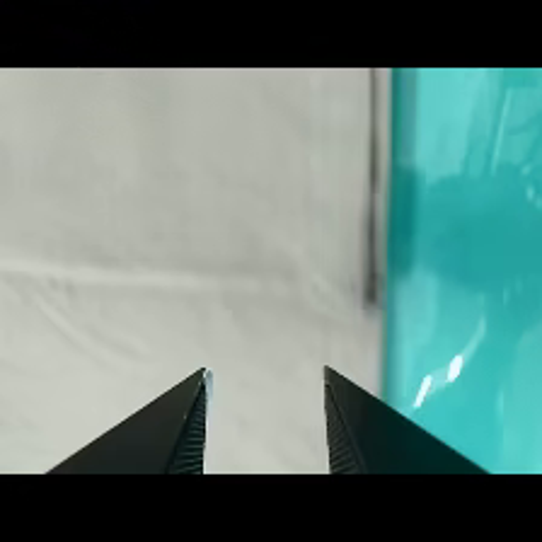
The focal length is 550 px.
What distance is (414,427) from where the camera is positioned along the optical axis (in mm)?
127

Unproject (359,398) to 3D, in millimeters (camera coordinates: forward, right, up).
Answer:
(146, 33, -25)

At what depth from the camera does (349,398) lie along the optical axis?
147 millimetres

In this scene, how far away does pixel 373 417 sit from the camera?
0.435 ft

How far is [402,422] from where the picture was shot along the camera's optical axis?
0.130 metres

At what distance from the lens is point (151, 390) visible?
28.7cm

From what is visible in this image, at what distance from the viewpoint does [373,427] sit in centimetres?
12.8

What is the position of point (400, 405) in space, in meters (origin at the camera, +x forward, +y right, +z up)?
(0.238, 0.071, -0.045)

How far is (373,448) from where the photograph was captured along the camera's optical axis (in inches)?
4.93

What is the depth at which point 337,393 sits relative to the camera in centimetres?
15.8

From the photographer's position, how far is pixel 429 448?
11.6 centimetres

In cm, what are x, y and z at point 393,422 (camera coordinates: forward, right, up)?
(13.0, 3.7, -2.8)
